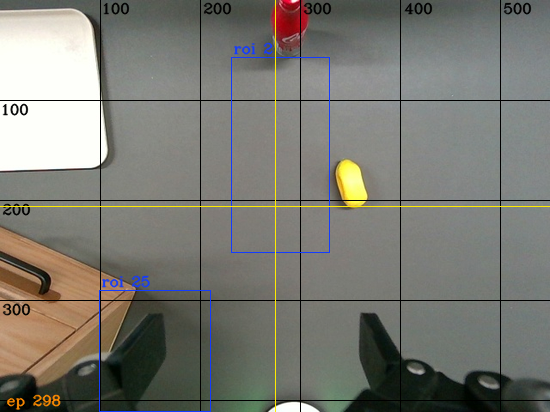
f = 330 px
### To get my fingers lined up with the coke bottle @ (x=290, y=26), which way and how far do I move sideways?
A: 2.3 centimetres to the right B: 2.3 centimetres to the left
A

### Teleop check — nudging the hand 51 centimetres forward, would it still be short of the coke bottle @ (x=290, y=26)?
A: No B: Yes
A

